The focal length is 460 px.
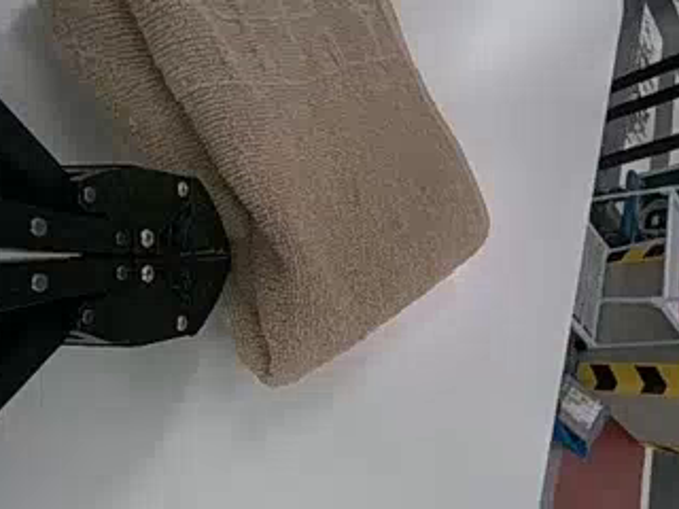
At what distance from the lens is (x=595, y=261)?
82.08 inches

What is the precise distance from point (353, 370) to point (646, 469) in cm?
282.4

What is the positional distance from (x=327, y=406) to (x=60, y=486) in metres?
0.121

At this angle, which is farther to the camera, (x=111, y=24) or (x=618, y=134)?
(x=618, y=134)

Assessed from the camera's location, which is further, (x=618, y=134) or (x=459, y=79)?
(x=618, y=134)

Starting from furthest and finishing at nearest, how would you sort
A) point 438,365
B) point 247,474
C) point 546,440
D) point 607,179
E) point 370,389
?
point 607,179, point 546,440, point 438,365, point 370,389, point 247,474

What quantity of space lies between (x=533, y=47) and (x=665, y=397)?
6.282ft

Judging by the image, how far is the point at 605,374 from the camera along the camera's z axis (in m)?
1.928

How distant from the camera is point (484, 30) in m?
0.411

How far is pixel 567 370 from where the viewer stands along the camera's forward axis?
197.1cm

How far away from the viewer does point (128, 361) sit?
200mm

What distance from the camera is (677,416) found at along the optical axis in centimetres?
187.0

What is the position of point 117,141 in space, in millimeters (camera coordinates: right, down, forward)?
(-97, -50, 211)

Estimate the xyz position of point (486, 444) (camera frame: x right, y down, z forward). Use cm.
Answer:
(10.7, 13.8, 32.6)

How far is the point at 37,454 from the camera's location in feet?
0.585

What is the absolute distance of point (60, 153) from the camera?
196mm

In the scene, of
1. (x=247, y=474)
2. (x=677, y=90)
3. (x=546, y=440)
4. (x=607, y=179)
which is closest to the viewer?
(x=247, y=474)

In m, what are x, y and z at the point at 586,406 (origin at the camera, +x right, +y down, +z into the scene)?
(0.993, 0.611, 1.760)

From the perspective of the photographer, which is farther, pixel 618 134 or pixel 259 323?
pixel 618 134

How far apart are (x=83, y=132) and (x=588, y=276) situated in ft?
7.291

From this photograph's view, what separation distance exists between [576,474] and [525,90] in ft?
6.640

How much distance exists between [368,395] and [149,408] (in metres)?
0.120

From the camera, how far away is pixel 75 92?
0.667 ft
